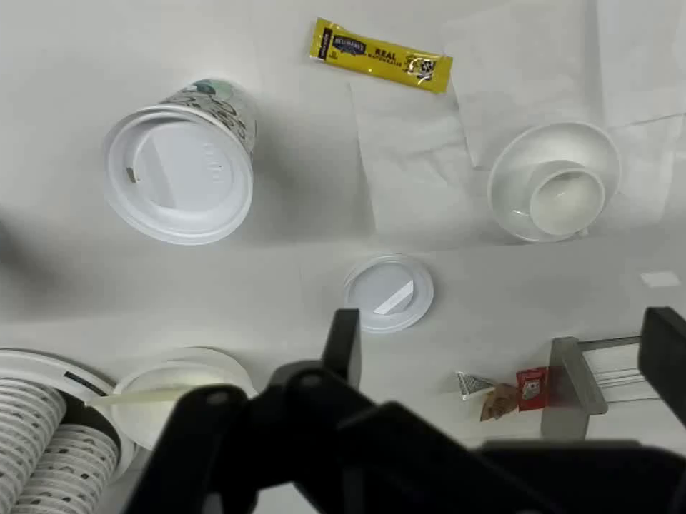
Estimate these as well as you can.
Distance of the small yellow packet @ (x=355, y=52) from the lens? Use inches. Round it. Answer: approx. 16 in
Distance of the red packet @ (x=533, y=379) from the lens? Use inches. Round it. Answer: approx. 25 in
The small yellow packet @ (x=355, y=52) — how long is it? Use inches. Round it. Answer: approx. 4 in
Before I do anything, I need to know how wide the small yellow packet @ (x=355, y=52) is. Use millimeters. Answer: approx. 26 mm
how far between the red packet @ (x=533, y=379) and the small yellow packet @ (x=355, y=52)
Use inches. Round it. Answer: approx. 17 in
